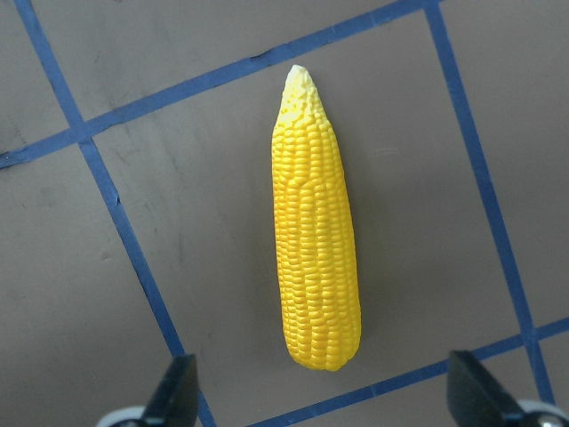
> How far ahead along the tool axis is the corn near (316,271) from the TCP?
7.6 cm.
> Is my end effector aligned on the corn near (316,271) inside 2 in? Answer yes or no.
Yes.
